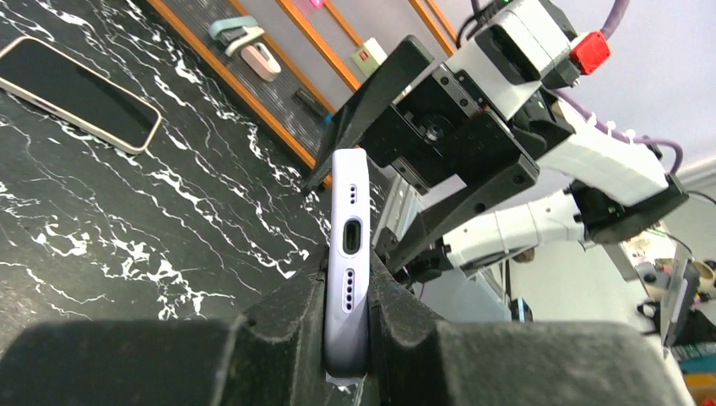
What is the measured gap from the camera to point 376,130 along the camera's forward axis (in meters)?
0.28

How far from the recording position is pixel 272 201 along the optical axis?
55.7 centimetres

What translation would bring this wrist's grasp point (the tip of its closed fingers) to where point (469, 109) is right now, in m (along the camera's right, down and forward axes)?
(0.083, -0.084, 0.100)

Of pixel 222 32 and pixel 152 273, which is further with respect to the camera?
pixel 222 32

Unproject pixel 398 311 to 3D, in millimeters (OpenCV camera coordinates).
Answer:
(10, 23, 79)

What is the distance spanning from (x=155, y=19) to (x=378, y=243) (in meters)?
0.52

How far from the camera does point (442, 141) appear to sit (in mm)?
268

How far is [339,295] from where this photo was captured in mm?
99

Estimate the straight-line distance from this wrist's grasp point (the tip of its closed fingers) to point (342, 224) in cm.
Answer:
4.1

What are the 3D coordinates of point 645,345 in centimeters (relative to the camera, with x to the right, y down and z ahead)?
(2.7, 1.3, 3.3)

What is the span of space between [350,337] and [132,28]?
58.1 centimetres

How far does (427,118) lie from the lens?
271 mm

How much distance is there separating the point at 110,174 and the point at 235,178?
159mm

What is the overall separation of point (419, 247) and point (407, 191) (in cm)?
64.1

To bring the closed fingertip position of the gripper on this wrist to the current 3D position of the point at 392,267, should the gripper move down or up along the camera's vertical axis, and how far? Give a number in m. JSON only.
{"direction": "down", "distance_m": 0.028}

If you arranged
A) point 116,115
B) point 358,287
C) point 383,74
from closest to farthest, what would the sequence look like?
point 358,287
point 383,74
point 116,115

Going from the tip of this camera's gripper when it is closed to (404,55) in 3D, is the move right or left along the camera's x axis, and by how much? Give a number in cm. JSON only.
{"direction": "right", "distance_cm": 3.5}

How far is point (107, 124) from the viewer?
411 millimetres

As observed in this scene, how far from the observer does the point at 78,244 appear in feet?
1.14

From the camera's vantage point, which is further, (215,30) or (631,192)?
(215,30)

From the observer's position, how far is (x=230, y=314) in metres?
0.43

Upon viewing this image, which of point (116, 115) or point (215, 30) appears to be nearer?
point (116, 115)

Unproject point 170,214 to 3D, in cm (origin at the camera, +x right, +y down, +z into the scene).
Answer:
(-21.4, 0.9, 43.1)

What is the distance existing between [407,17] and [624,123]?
0.45 meters

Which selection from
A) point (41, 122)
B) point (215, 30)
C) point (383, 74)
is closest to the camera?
point (383, 74)

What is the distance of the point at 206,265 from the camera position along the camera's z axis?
436mm

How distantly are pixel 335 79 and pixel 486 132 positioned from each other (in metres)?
0.55
